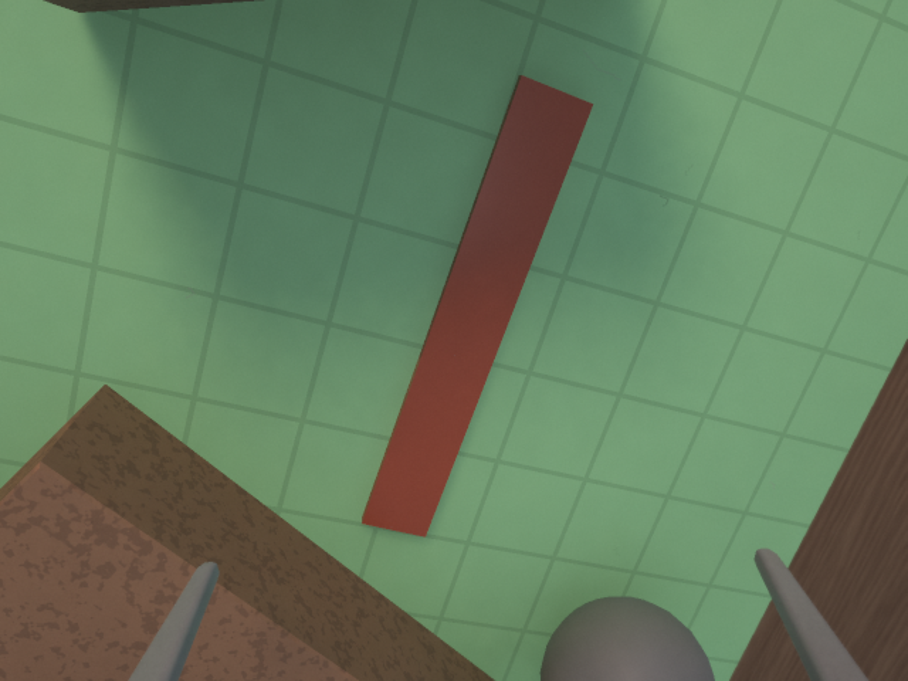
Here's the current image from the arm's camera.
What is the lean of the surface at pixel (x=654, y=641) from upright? 17 degrees
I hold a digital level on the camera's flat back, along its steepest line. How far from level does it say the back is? 21 degrees
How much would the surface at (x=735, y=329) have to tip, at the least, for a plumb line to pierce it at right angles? 0 degrees
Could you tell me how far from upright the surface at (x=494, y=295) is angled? 90 degrees
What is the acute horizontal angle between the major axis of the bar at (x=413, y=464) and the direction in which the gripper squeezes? 68 degrees
